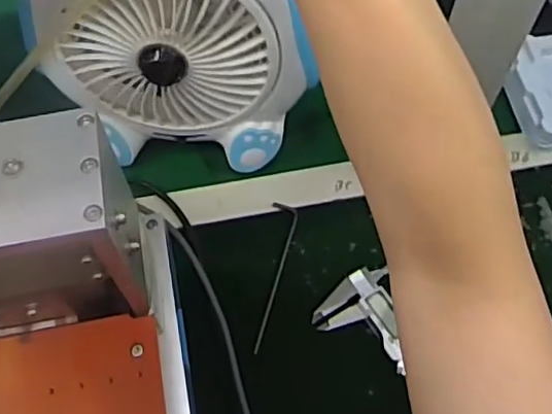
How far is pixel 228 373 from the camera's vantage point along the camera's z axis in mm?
524

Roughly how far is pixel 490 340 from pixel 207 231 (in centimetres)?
37.6

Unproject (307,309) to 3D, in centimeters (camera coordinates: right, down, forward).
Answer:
(2.8, 9.1, 55.8)

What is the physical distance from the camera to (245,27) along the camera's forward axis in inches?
19.03

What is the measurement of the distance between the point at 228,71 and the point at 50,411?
0.976ft

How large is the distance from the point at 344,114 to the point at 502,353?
0.426 feet

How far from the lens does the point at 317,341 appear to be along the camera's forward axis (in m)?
0.546

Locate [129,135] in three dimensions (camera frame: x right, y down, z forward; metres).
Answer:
(-0.142, -0.069, 0.602)

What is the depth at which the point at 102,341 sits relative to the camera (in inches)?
16.92

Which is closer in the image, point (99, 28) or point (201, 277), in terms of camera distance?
point (99, 28)

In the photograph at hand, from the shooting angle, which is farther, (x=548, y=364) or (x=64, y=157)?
(x=64, y=157)

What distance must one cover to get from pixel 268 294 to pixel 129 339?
0.556 ft

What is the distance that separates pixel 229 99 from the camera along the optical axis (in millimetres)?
560

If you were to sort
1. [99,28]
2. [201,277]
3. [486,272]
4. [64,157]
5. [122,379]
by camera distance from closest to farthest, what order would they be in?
[486,272] → [64,157] → [122,379] → [99,28] → [201,277]

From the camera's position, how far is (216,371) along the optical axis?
0.527 metres

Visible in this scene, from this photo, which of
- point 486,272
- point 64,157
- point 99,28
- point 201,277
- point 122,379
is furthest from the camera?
point 201,277

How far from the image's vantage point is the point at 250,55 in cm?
50.4

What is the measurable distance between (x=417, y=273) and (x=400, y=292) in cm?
1.8

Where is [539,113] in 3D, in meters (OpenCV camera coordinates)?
(0.255, -0.090, 0.622)

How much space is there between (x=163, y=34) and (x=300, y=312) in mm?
262

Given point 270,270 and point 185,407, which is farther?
point 270,270

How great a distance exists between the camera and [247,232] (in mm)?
608

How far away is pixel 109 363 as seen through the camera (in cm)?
42.5
